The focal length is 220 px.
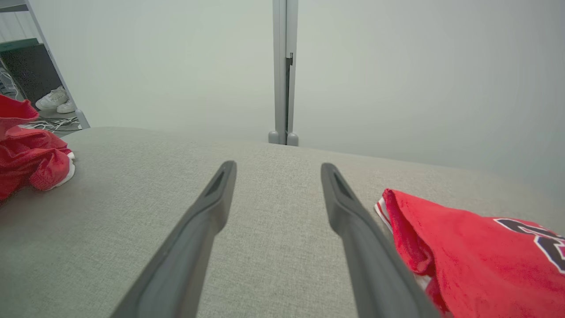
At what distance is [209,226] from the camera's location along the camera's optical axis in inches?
2.93

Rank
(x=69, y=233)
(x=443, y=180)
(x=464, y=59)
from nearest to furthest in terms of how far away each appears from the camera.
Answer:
(x=69, y=233)
(x=443, y=180)
(x=464, y=59)

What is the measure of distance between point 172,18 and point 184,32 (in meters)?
0.051

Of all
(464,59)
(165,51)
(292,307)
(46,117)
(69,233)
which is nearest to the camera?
(292,307)

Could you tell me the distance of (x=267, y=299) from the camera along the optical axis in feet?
0.652

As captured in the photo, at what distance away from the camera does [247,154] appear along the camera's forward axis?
41.6 cm

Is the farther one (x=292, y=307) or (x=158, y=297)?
(x=292, y=307)

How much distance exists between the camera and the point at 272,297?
0.200m

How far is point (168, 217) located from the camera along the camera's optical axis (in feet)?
0.915

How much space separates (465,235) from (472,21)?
0.520m

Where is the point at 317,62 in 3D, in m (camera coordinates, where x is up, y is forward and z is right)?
(0.266, 0.612, 0.101)

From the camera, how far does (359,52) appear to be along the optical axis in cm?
57.0

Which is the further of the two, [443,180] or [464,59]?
[464,59]

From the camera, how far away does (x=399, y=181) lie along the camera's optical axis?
0.350 m

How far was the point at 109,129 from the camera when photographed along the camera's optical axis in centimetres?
55.0

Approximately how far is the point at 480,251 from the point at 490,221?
65 mm

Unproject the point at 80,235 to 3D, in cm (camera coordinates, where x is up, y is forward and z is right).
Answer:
(-9.9, 25.7, -25.1)

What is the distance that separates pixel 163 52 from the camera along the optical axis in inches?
28.36

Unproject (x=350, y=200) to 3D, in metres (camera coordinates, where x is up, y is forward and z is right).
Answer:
(-0.017, 0.083, 0.027)

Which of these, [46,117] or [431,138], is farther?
[46,117]

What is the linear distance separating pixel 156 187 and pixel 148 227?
0.260 ft

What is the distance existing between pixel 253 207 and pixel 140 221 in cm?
14.6

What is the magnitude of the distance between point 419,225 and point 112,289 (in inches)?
12.52
